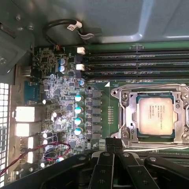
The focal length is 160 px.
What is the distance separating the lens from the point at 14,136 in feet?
0.60

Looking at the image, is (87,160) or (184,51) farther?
(184,51)

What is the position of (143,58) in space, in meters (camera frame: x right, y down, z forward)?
(0.059, -0.045, 0.188)

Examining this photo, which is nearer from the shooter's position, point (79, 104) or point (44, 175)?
point (44, 175)

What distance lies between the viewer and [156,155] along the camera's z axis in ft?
0.58

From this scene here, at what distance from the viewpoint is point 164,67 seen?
0.18 m

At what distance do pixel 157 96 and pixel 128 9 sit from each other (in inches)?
3.86

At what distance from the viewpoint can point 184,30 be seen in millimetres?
161

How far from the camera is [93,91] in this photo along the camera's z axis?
19.4 centimetres

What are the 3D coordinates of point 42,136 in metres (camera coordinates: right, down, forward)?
(-0.066, 0.053, 0.201)

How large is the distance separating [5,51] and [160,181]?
16.2 centimetres

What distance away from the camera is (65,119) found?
20.2 centimetres

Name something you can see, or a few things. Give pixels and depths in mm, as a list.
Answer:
- cpu cover [128, 114]: 182 mm

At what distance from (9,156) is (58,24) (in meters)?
0.15

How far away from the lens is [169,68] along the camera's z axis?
18.1 centimetres

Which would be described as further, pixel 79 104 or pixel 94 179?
pixel 79 104

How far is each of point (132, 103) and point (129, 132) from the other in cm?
3.3

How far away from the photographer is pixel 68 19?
15.2cm
